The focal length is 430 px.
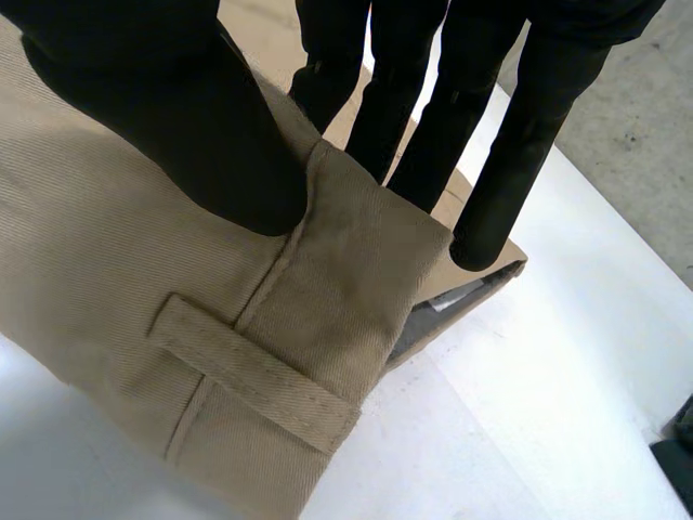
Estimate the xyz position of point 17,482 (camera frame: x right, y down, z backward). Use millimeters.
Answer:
(-99, 69, -129)

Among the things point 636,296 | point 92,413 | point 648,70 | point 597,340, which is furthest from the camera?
point 648,70

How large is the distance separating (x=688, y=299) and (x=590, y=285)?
272 mm

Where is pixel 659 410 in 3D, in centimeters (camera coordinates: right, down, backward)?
(25.5, 12.3, -33.9)

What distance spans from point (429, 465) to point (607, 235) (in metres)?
0.464

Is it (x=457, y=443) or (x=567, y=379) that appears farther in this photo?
(x=567, y=379)

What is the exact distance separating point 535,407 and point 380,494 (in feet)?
0.436

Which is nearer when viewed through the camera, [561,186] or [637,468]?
[637,468]

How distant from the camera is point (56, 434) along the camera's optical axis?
0.141 metres

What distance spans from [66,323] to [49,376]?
4.8cm

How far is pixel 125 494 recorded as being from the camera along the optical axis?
0.457ft

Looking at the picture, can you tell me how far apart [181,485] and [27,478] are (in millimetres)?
46

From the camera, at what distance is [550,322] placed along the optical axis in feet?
1.078

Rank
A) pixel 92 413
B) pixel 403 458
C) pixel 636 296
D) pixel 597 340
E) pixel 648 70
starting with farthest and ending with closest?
pixel 648 70 → pixel 636 296 → pixel 597 340 → pixel 403 458 → pixel 92 413

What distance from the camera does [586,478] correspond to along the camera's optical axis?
0.813ft

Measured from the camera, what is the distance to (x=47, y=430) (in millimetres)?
140

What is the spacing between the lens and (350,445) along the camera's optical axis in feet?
0.594

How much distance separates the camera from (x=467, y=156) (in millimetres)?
430

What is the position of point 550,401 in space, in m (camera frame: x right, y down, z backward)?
(0.133, 0.093, -0.272)

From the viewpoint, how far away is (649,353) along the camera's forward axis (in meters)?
0.391

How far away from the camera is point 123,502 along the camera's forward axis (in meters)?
0.138

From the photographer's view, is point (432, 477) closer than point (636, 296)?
Yes

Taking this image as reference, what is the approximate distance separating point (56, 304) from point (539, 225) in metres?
0.418
